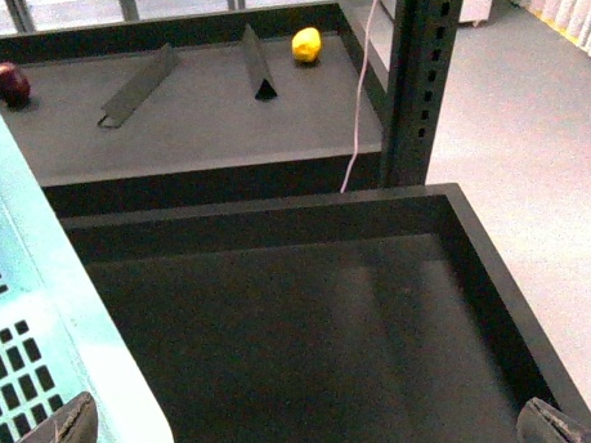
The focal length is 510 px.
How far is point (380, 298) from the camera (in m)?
0.681
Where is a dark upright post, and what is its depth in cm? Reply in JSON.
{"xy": [419, 75], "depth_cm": 64.6}
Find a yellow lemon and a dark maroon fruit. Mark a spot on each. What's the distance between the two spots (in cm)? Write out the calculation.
Yellow lemon: pixel (305, 45), depth ~ 119.3 cm
Dark maroon fruit: pixel (10, 83), depth ~ 112.6 cm
Offset across the image ~ 66.8 cm
Depth offset = 119.3 - 112.6 = 6.7 cm
Distance = sqrt(offset across the image**2 + depth offset**2) = sqrt(66.8**2 + 6.7**2) = 67.1 cm
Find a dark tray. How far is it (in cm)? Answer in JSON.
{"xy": [278, 320], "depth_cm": 66.5}
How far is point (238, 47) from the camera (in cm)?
132.9
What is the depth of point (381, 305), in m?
0.670
